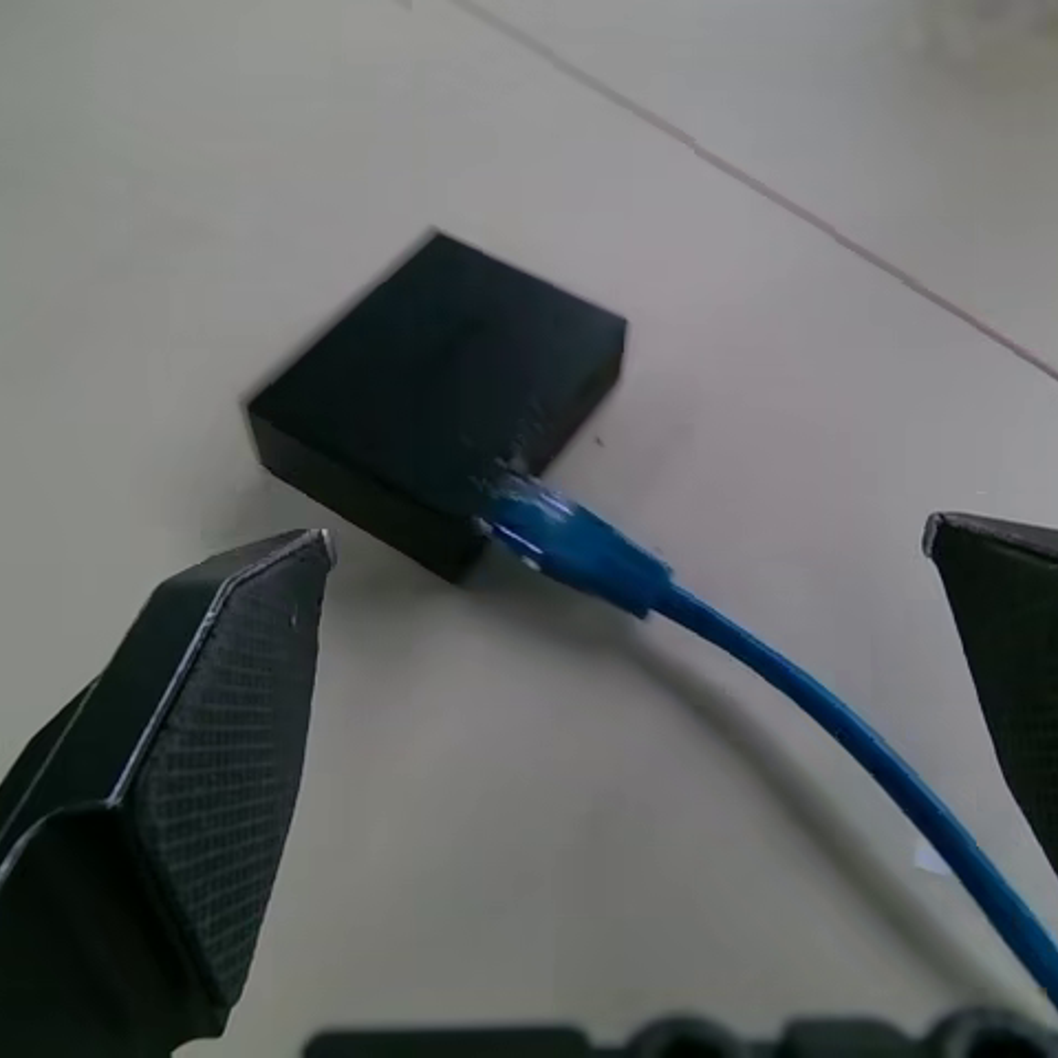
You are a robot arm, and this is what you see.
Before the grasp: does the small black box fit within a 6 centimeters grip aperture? Yes.
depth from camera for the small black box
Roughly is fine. 15 centimeters.
